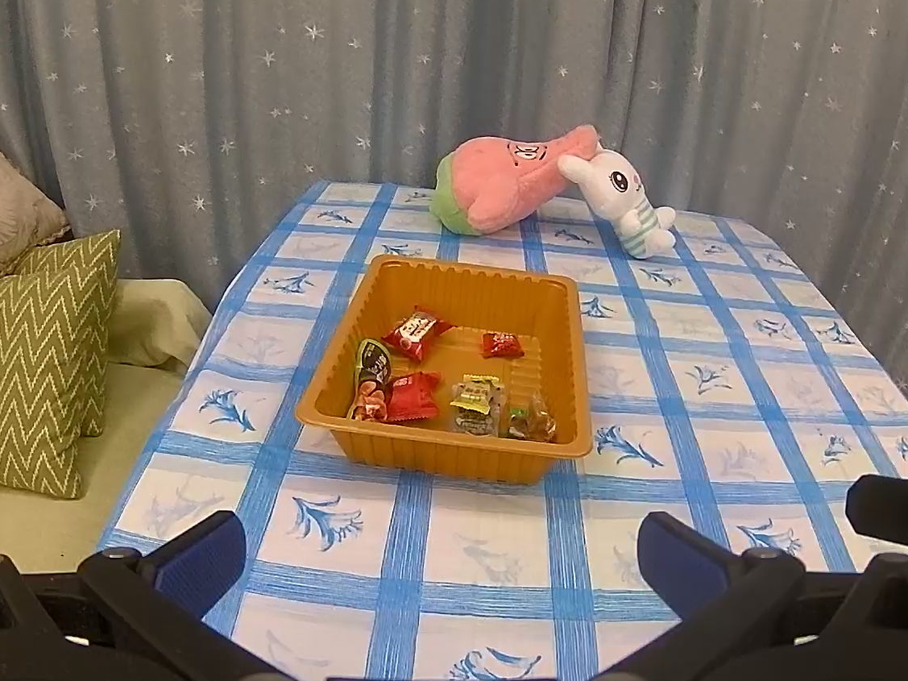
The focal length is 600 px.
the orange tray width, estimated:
216 mm
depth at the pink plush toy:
768 mm
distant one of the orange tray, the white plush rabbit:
the white plush rabbit
